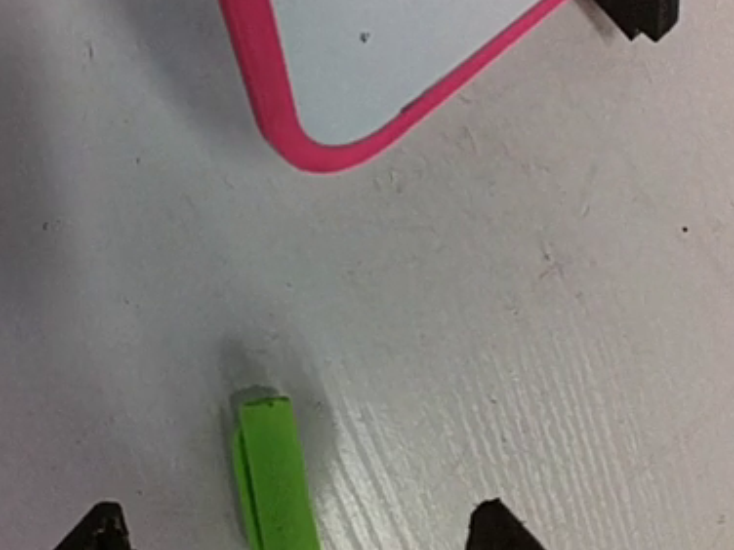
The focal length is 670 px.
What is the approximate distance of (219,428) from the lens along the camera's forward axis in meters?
0.139

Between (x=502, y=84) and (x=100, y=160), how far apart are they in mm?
102

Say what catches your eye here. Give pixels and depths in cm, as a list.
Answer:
- green marker cap [280, 492]: 13.4 cm

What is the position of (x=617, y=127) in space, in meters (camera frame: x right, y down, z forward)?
(0.072, -0.040, 0.177)

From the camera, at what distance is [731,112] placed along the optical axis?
193 millimetres

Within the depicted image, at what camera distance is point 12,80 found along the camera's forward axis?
0.131m

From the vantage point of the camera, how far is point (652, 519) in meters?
0.171

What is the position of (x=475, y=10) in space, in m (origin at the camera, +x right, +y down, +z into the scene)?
(0.022, -0.052, 0.124)

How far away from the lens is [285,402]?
0.449 ft

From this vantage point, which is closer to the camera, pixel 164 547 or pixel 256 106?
pixel 256 106

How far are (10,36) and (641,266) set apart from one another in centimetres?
17.3

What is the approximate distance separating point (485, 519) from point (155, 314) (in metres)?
0.084

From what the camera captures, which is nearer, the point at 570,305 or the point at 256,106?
the point at 256,106

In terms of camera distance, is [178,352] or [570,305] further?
[570,305]

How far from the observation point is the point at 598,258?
0.171 meters

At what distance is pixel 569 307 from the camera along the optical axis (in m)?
0.167

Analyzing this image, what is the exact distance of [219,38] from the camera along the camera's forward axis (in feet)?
0.479

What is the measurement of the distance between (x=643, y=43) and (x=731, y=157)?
0.047m
